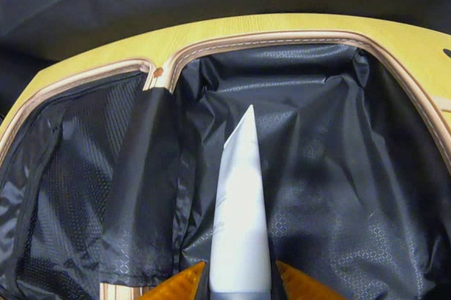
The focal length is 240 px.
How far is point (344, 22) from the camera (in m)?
0.34
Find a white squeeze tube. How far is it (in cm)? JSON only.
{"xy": [239, 272], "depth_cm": 11.6}
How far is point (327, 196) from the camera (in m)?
0.18
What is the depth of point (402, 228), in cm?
14.6
